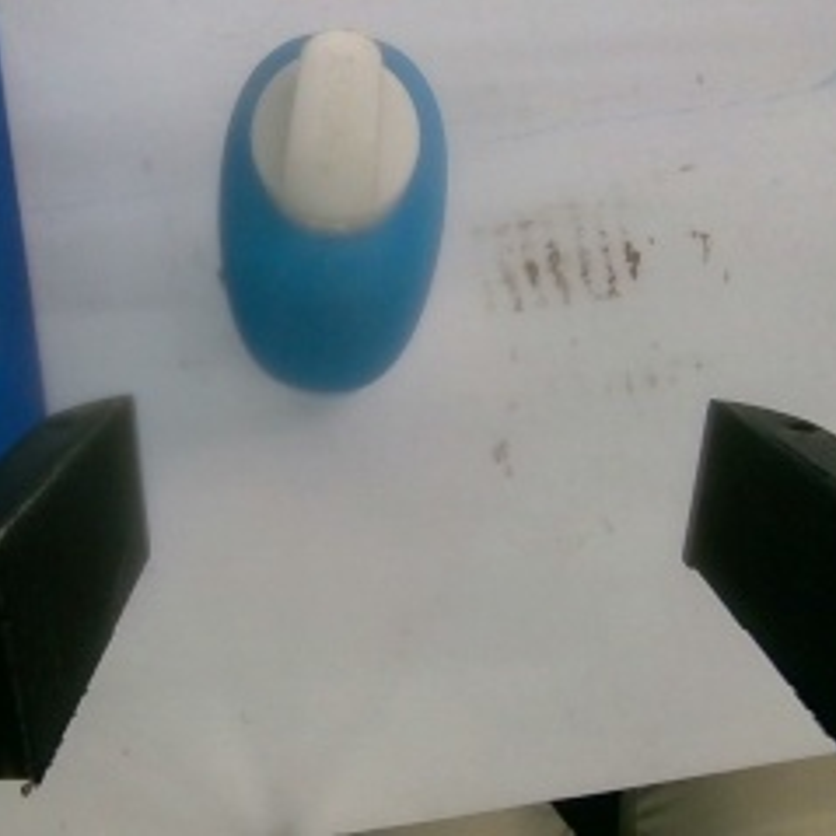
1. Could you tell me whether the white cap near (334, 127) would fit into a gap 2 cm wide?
Nope.
